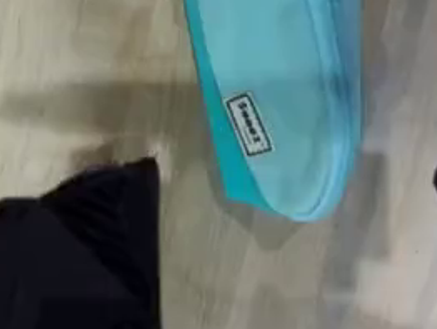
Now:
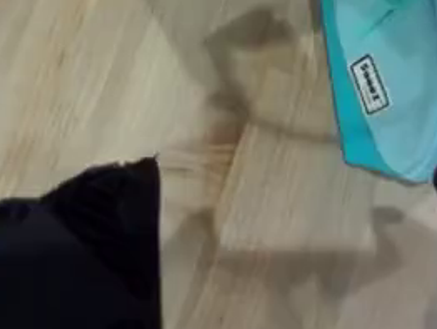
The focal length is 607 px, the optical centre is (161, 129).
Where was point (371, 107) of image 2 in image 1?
[251, 149]
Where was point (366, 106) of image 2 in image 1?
[246, 146]
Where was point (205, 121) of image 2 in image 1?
[66, 153]
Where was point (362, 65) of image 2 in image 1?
[240, 104]
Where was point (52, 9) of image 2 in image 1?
out of view
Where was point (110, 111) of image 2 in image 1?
out of view
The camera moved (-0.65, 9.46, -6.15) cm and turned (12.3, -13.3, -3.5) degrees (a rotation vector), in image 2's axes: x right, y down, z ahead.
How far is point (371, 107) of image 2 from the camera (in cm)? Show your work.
Same point in image 1: (251, 149)
Lens distortion: small
Without the rotation = (251, 149) rotated by (-12.3, 13.3, 3.5) degrees = (403, 300)
Parallax in y = 300 - 107 = 193 px
Pixels from centre = 300 - 129 = 171 px
Depth = (focal length * move down - pixels from centre * move ahead) / parallax = (607 * 9.46 - 171 * (-6.15)) / 193 = (5742.22 - (-1051.65)) / 193 = 6793.87 / 193 = 35.2 cm
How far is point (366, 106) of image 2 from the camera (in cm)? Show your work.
Same point in image 1: (246, 146)
Lens distortion: small
Without the rotation = (246, 146) rotated by (-12.3, 13.3, 3.5) degrees = (398, 296)
Parallax in y = 296 - 106 = 190 px
Pixels from centre = 296 - 129 = 167 px
Depth = (focal length * move down - pixels from centre * move ahead) / parallax = (607 * 9.46 - 167 * (-6.15)) / 190 = (5742.22 - (-1027.05)) / 190 = 6769.27 / 190 = 35.6 cm
